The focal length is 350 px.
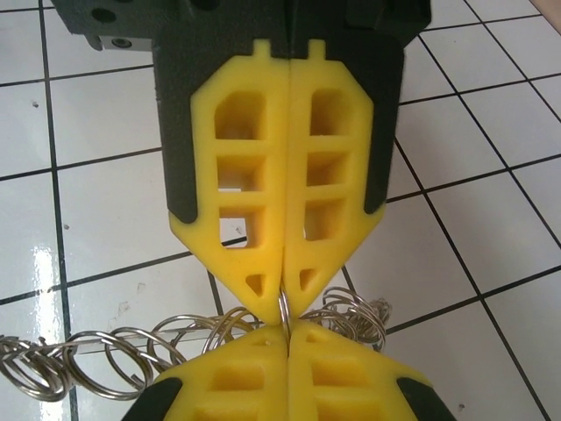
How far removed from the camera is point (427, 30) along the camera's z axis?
41.6 centimetres

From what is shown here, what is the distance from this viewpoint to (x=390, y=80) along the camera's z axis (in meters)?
0.078

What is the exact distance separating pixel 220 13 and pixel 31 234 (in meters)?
0.261

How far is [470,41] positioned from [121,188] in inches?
16.89

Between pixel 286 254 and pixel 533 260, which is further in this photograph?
pixel 533 260

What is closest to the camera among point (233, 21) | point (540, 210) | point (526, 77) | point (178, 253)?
point (233, 21)

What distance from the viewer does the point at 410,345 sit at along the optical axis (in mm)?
254

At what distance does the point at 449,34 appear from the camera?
418 mm

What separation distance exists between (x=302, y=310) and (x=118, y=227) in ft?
0.722

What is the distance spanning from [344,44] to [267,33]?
0.017m

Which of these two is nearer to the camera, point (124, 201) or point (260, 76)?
point (260, 76)

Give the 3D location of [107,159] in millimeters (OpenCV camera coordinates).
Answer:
(-145, -46, 288)

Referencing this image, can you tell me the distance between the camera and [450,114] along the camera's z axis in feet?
1.182

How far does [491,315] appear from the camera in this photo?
0.891ft

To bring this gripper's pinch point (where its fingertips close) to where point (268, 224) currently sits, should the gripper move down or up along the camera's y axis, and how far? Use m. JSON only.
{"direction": "up", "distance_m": 0.032}

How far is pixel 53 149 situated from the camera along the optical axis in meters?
0.286

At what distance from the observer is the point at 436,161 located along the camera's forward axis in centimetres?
33.0

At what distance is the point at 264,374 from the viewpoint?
6.6cm

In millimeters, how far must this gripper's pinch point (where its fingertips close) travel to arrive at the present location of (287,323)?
10

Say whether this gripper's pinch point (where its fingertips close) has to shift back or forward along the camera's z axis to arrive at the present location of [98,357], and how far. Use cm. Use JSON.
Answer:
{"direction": "forward", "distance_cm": 13.3}

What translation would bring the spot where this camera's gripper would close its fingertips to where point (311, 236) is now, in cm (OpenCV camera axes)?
(0.6, -2.8, 0.1)

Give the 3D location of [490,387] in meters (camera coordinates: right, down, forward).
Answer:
(0.152, 0.125, 0.248)

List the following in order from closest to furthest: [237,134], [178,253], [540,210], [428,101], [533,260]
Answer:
[237,134]
[178,253]
[533,260]
[540,210]
[428,101]

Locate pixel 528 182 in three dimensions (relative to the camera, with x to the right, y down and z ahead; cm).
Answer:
(24.1, -3.0, 33.4)

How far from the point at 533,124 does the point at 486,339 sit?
0.813 ft

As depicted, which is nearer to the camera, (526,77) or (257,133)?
(257,133)

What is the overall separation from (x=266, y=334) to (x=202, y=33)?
0.217 ft
